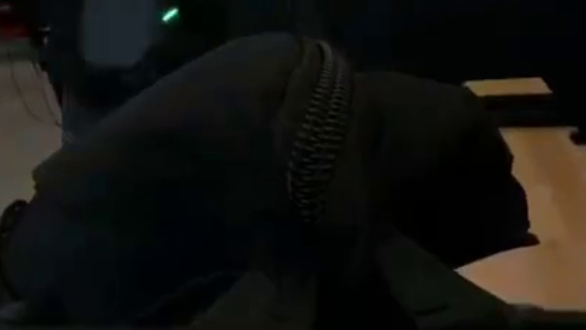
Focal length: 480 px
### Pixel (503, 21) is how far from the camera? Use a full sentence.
Pixel (503, 21) sits 857 millimetres from the camera.

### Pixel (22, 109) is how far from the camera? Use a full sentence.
Pixel (22, 109) sits 3586 millimetres from the camera.

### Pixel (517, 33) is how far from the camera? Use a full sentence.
Pixel (517, 33) sits 858 millimetres from the camera.

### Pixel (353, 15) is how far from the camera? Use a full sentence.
Pixel (353, 15) sits 913 millimetres from the camera.

